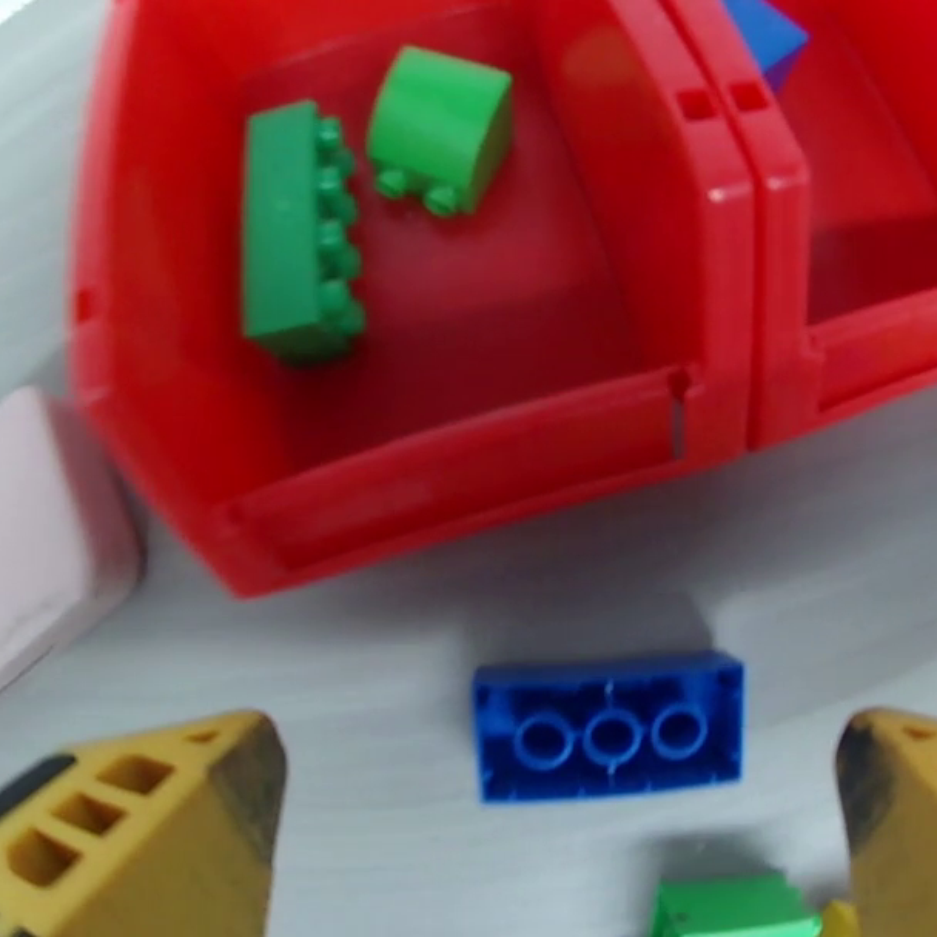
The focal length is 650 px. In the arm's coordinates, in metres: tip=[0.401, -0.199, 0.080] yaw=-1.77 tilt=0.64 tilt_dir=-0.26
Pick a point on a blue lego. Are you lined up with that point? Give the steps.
Blue lego: pixel (631, 726)
Where the gripper would land if lowered vertically: (546, 692)
Gap right in the image ≈ 0.019 m
Gap up in the image ≈ -0.008 m
Image right, in the arm's axes = (cos(yaw), sin(yaw)) = (cos(-1.77), sin(-1.77)) = (-0.198, -0.980)
Image up, in the arm's axes = (-sin(yaw), cos(yaw)) = (0.980, -0.198)
Move = gap right · image right + gap up · image up = 0.019 · (-0.198, -0.980) + (-0.008) · (0.980, -0.198) = (-0.012, -0.017) m
Goal = tip + move = (0.401, -0.199) + (-0.012, -0.017) = (0.389, -0.216) m
Distance to move = √((-0.012)² + (-0.017)²) = 0.021 m
Lined up (within 0.02 m)? 0.021 ≥ 0.02, so no
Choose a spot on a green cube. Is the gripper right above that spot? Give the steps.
Green cube: pixel (443, 114)
Where the gripper would land if lowered vertically: (546, 692)
Gap right in the image ≈ -0.027 m
Gap up in the image ≈ 0.139 m
Image right, in the arm's axes = (cos(yaw), sin(yaw)) = (cos(-1.77), sin(-1.77)) = (-0.198, -0.980)
Image up, in the arm's axes = (-sin(yaw), cos(yaw)) = (0.980, -0.198)
Move = gap right · image right + gap up · image up = -0.027 · (-0.198, -0.980) + 0.139 · (0.980, -0.198) = (0.142, -0.001) m
Goal = tip + move = (0.401, -0.199) + (0.142, -0.001) = (0.543, -0.200) m
Distance to move = √(0.142² + (-0.001)²) = 0.142 m
Lined up (within 0.02 m)? 0.142 ≥ 0.02, so no
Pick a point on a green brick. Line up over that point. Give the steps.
Green brick: pixel (301, 258)
Where the gripper would land if lowered vertically: (546, 692)
Gap right in the image ≈ -0.057 m
Gap up in the image ≈ 0.098 m
Image right, in the arm's axes = (cos(yaw), sin(yaw)) = (cos(-1.77), sin(-1.77)) = (-0.198, -0.980)
Image up, in the arm's axes = (-sin(yaw), cos(yaw)) = (0.980, -0.198)
Move = gap right · image right + gap up · image up = -0.057 · (-0.198, -0.980) + 0.098 · (0.980, -0.198) = (0.107, 0.036) m
Goal = tip + move = (0.401, -0.199) + (0.107, 0.036) = (0.508, -0.163) m
Distance to move = √(0.107² + 0.036²) = 0.113 m
Lined up before moving (within 0.02 m)? 0.113 ≥ 0.02, so no
